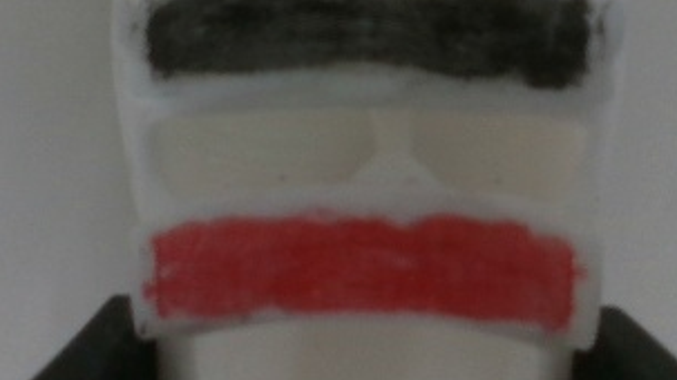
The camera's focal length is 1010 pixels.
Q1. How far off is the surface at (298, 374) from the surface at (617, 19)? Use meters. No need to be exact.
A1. 0.07 m

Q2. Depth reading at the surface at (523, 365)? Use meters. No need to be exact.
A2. 0.10 m

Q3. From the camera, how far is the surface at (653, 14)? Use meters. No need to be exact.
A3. 0.13 m

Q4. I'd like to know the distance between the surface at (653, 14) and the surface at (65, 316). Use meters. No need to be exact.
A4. 0.09 m

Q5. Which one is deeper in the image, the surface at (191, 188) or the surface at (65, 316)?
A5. the surface at (65, 316)

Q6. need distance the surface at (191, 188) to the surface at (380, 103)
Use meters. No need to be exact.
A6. 0.02 m

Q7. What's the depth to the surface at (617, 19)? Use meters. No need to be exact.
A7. 0.13 m

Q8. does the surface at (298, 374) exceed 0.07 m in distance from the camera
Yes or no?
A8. yes

